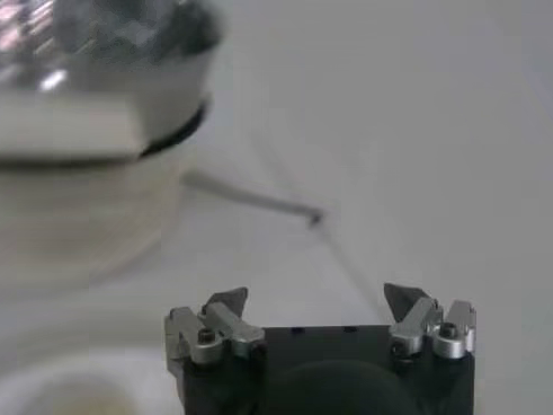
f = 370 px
[request] Pick the nearer of the spot at (294,358) and the spot at (482,162).
[reply] The spot at (294,358).
[request] Pick the nearer of the spot at (273,165) and the spot at (498,55).
[reply] The spot at (498,55).
[request] Pick the nearer of the spot at (475,184) and the spot at (407,376).
[reply] The spot at (407,376).
